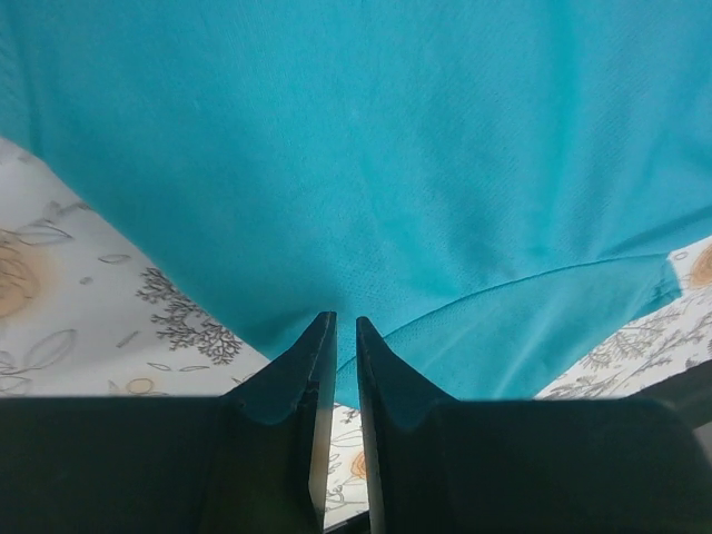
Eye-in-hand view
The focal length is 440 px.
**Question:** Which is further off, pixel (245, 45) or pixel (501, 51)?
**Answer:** pixel (501, 51)

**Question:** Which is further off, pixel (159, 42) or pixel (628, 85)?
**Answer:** pixel (628, 85)

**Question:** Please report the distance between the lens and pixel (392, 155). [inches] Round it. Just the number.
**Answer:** 5

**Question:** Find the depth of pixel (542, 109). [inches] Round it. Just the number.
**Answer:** 6

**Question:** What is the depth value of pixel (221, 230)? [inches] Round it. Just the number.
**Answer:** 5

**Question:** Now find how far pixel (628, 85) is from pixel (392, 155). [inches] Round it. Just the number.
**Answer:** 3

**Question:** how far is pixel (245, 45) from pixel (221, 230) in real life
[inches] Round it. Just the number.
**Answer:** 2

